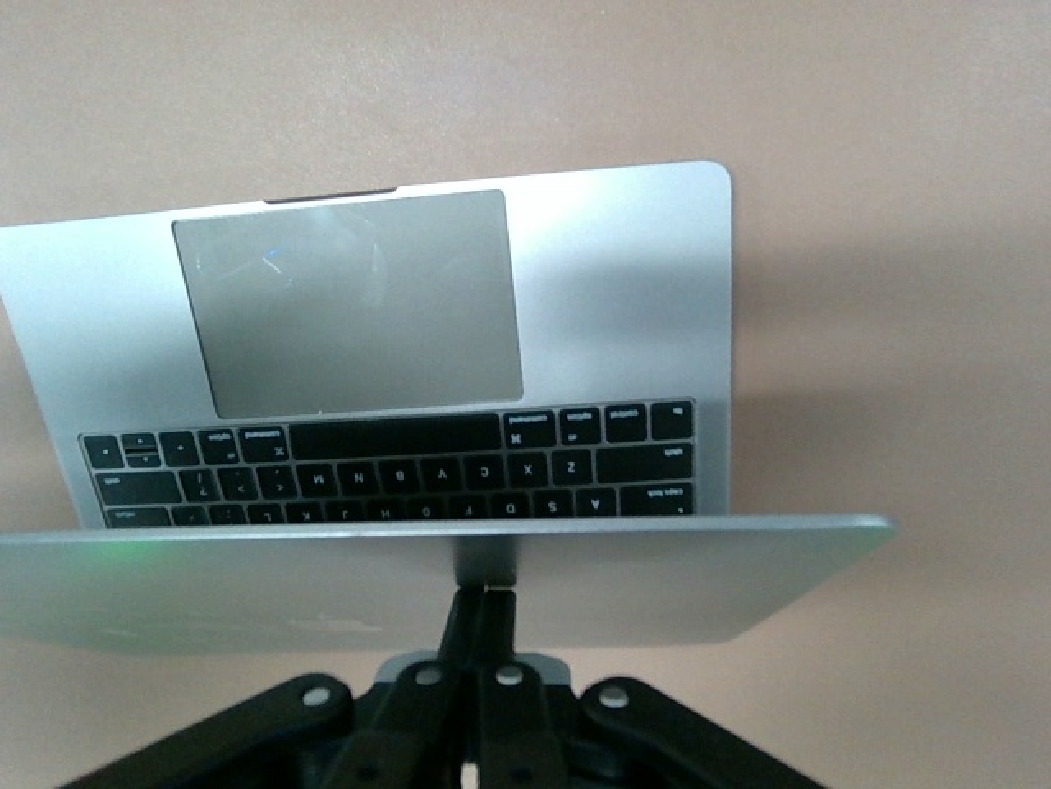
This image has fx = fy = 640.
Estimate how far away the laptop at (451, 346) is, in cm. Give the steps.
Actual span ≈ 30.2 cm
Edges: (25, 360), (730, 337)
Span in pixels = √((730 - 25)² + (360 - 337)²) = 705 px
Depth = focal length · actual span / span in pixels = 640 · 30.2 / 705 = 27.4 cm
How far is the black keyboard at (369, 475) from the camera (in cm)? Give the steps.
Actual span ≈ 27.3 cm
Edges: (97, 491), (694, 456)
Span in pixels = √((694 - 97)² + (491 - 456)²) = 598 px
Depth = focal length · actual span / span in pixels = 640 · 27.3 / 598 = 29.2 cm
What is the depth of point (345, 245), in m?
0.252
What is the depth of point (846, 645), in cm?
29.9
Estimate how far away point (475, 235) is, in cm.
24.7
